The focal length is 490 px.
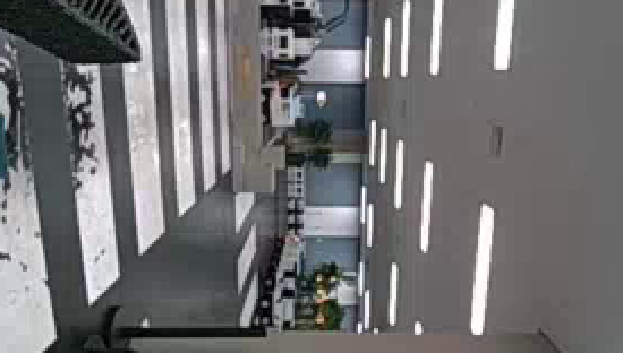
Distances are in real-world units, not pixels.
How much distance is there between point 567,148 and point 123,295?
2846mm

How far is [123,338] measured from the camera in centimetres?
290.8

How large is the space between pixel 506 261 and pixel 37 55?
340.3cm

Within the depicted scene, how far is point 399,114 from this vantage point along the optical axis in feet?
29.247

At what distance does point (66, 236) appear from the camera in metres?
2.345

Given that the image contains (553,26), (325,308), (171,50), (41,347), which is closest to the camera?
(41,347)

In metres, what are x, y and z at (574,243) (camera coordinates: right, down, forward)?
(1.540, 0.393, 2.810)

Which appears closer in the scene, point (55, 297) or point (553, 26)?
point (55, 297)

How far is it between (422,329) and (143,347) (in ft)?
14.617

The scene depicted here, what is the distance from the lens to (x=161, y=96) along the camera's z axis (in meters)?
3.749

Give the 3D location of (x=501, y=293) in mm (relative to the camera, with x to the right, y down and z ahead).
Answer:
(1534, 943, 3866)

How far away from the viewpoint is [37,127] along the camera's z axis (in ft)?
6.942

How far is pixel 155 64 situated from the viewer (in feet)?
11.826

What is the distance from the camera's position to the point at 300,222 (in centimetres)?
1480.0

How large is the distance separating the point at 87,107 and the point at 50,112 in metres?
0.341

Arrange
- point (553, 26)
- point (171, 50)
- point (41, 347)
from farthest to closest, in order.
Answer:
1. point (171, 50)
2. point (553, 26)
3. point (41, 347)

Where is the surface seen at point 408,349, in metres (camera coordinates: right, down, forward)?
(0.612, 1.092, 3.010)

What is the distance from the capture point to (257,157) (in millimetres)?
7641

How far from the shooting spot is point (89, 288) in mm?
2557

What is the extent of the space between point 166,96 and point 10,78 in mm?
1944

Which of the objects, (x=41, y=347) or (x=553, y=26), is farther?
(x=553, y=26)

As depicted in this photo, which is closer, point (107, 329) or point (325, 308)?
point (107, 329)

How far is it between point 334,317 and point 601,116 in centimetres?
916.5
